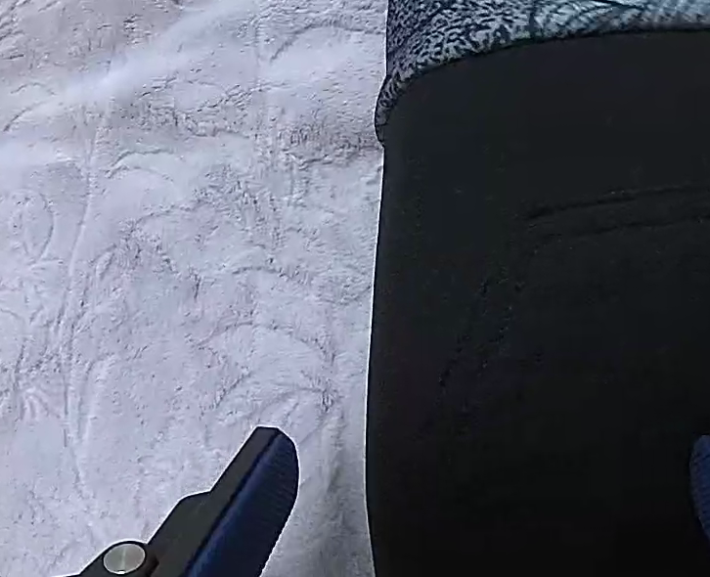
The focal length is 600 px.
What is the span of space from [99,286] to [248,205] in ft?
0.18

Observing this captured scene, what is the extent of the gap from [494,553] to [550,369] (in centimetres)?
4.2

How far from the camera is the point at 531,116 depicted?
13.5 centimetres

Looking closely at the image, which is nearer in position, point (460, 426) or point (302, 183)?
point (460, 426)

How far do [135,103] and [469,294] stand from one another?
134 mm

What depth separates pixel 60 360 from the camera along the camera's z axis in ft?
0.58

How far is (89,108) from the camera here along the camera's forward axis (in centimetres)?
19.4

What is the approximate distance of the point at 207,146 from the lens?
182mm

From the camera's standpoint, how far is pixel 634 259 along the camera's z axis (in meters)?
0.12

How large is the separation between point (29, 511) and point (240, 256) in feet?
0.37

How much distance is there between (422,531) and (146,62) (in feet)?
0.56

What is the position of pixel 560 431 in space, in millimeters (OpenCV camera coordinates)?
(42, 31, 120)

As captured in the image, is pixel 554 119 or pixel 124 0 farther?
pixel 124 0

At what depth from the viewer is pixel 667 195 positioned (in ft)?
0.40

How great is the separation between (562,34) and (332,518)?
14.1cm

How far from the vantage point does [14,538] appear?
16.8 cm

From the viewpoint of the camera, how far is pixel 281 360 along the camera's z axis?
0.17 meters

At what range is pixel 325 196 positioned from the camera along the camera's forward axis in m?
0.17

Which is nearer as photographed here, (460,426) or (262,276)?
(460,426)

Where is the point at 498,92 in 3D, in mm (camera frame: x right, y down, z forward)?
(34, -48, 138)

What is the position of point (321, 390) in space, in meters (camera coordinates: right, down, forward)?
(-0.010, 0.028, 0.164)
